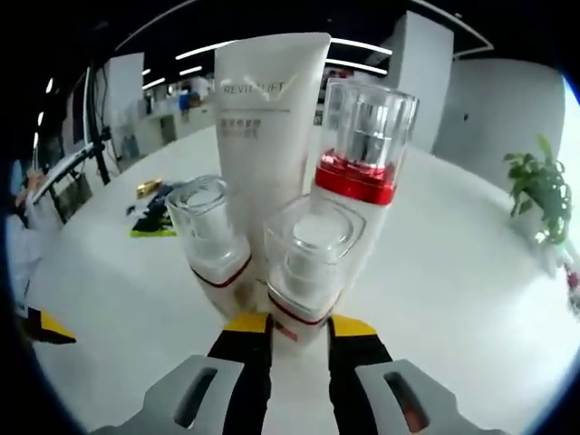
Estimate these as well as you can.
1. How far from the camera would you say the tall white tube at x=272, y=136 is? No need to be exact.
7 cm
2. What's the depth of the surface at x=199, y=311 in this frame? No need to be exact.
14 cm
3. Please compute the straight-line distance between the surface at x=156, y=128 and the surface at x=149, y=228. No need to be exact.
332 cm
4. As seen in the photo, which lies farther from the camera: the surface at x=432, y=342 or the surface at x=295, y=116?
the surface at x=432, y=342
